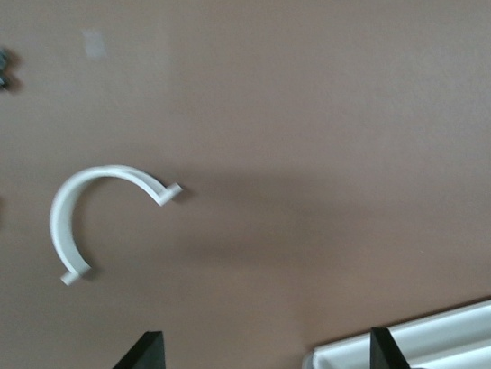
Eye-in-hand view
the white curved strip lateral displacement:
Left: 26.2cm.
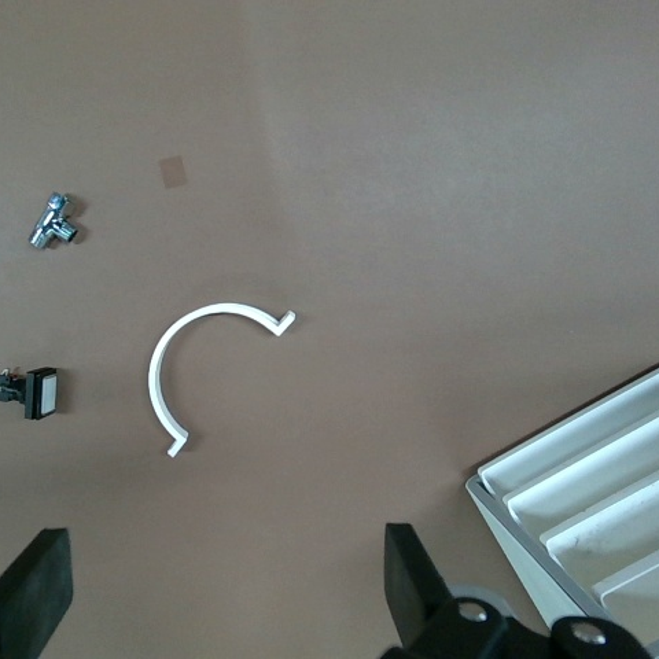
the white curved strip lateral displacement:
Left: 2.5cm.
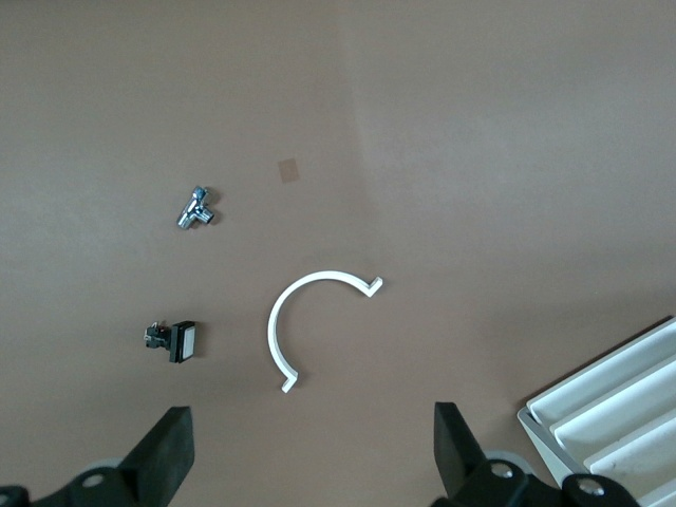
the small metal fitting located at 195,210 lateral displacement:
Left: 18.1cm.
